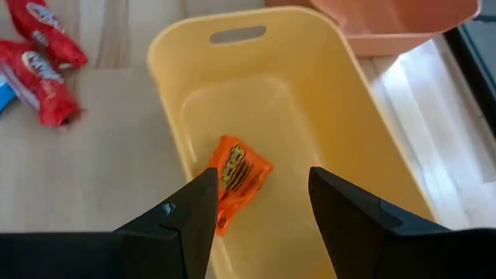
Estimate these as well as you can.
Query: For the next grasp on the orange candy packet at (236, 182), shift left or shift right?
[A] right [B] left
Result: B
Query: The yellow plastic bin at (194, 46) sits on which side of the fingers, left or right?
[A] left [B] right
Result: A
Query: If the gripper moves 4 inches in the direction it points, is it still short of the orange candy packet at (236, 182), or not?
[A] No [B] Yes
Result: A
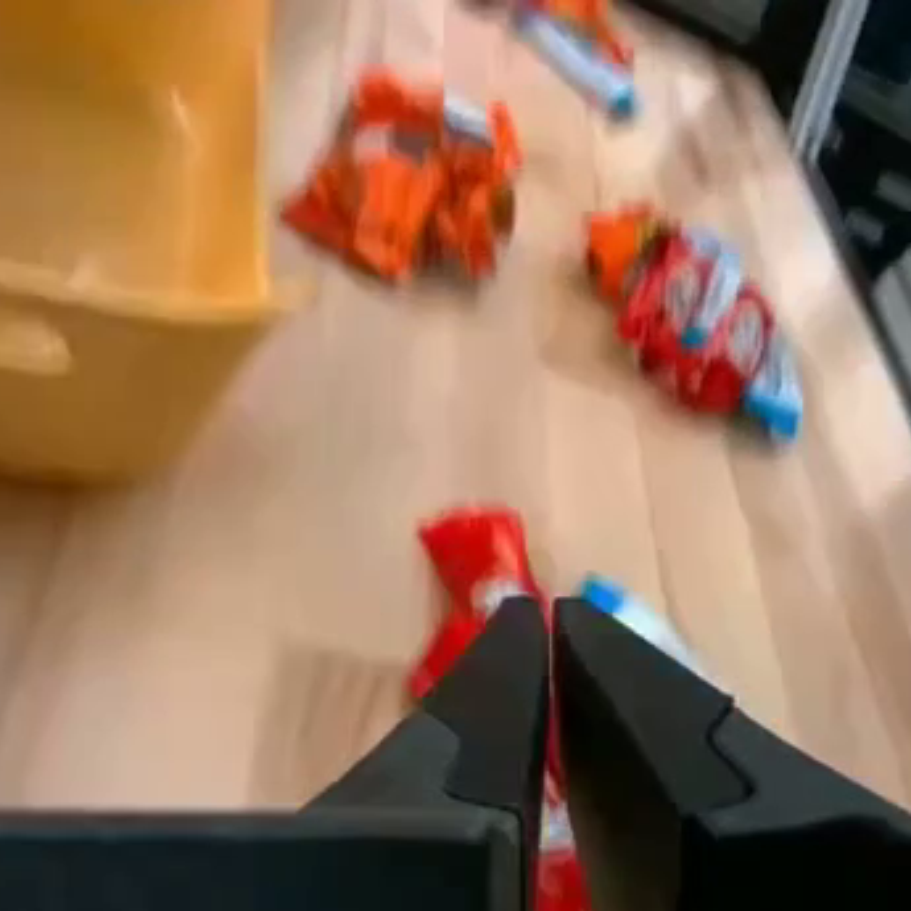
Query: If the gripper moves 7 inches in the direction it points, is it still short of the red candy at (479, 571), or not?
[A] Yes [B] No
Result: B
